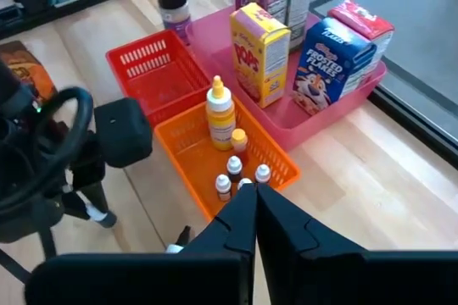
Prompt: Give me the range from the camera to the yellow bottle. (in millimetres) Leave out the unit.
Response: 310

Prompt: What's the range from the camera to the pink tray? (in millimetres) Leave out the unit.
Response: 365

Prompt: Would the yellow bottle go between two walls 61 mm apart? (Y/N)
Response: Y

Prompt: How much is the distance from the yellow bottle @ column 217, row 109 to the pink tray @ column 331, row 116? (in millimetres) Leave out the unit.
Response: 157

